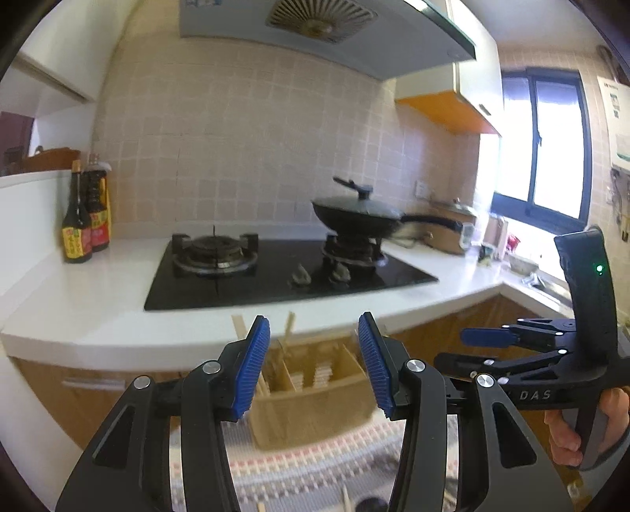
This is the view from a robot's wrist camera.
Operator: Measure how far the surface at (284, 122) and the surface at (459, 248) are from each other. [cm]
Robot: The distance is about 95.7 centimetres.
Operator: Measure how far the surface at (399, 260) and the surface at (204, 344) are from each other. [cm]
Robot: The distance is about 66.3 centimetres.
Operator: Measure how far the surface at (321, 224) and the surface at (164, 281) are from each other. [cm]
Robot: The distance is about 69.5 centimetres.
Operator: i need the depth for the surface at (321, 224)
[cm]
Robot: Roughly 100.2 centimetres from the viewpoint.
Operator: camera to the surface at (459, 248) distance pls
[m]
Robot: Looks like 1.022 metres.
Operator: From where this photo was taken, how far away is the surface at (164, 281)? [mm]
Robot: Around 424 millimetres.
